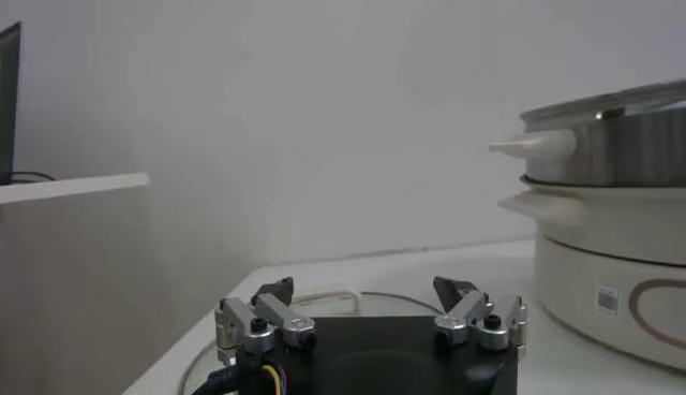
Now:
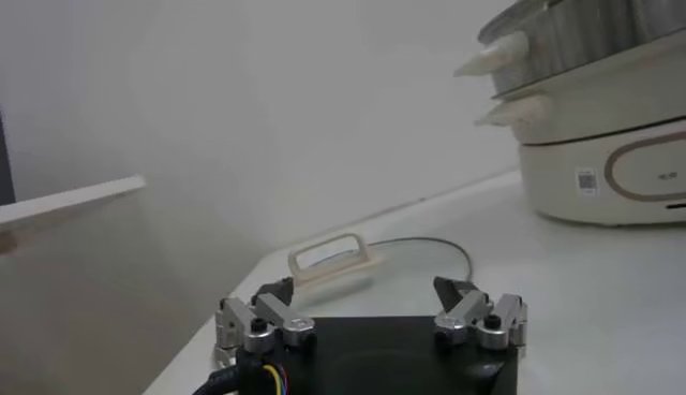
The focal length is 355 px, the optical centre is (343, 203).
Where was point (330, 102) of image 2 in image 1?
[353, 132]
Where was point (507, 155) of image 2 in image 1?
[519, 222]
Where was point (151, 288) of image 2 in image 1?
[133, 277]
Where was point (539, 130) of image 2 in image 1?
[566, 232]
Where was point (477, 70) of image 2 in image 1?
[514, 152]
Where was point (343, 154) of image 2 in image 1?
[355, 186]
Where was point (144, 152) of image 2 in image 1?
[155, 141]
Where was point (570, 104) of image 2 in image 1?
[607, 219]
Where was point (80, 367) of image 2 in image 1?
[42, 341]
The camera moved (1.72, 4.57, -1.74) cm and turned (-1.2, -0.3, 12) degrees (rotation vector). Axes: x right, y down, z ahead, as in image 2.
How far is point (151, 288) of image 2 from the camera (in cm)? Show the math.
Match in image 1: (133, 277)
Lens distortion: small
Without the rotation = (133, 277) rotated by (1.2, 0.3, -12) degrees = (156, 311)
Shift in y = 311 - 288 = 23 px
Pixels from centre = 311 - 203 = 108 px
Depth = (focal length * move down - pixels from centre * move ahead) / shift = (355 * 4.57 - 108 * (-1.74)) / 23 = (1622.35 - (-187.92)) / 23 = 1810.27 / 23 = 78.7 cm
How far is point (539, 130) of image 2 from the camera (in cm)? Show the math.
Match in image 1: (566, 232)
Lens distortion: small
Without the rotation = (566, 232) rotated by (1.2, 0.3, -12) degrees = (569, 177)
Shift in y = 177 - 130 = 47 px
Pixels from centre = 177 - 203 = -26 px
Depth = (focal length * move down - pixels from centre * move ahead) / shift = (355 * 4.57 - (-26) * (-1.74)) / 47 = (1622.35 - 45.24) / 47 = 1577.11 / 47 = 33.6 cm
